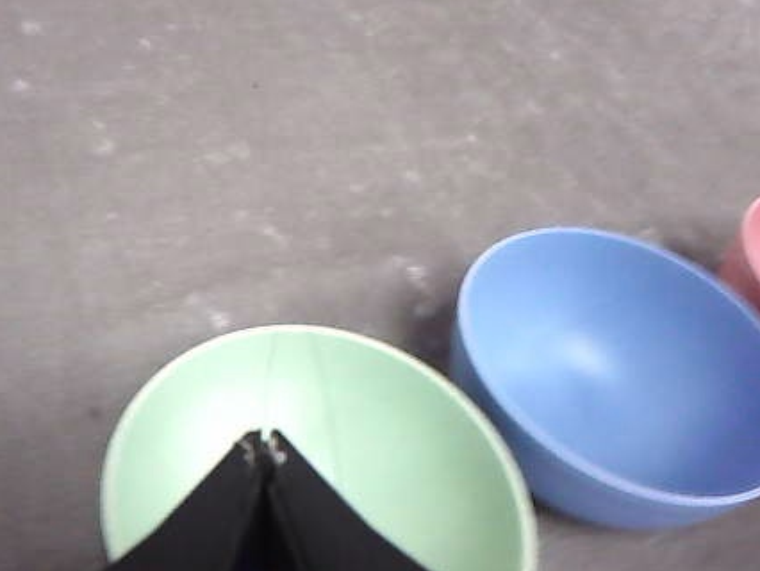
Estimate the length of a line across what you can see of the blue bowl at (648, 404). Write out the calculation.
True span ≈ 14.7 cm
Edges: (527, 233), (723, 511)
Apparent span = sqrt((723 - 527)^2 + (511 - 233)^2) = 340 px
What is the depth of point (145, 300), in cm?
42.5
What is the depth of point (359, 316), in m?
0.438
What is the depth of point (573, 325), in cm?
41.9
